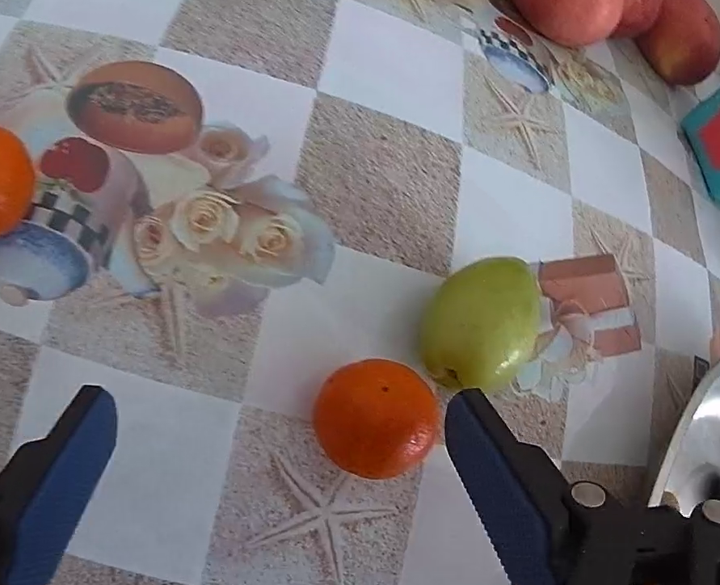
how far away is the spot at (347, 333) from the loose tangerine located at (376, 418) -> 4.0 cm
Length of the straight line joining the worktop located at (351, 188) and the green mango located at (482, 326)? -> 7.1 cm
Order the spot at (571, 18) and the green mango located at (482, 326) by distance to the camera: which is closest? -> the green mango located at (482, 326)
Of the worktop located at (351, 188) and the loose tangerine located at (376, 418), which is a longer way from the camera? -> the worktop
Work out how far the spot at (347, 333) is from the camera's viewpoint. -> 16.5 cm
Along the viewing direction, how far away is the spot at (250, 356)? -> 15.1 cm
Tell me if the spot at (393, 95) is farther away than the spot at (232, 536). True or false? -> true
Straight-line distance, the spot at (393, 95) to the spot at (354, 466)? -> 14.5 cm
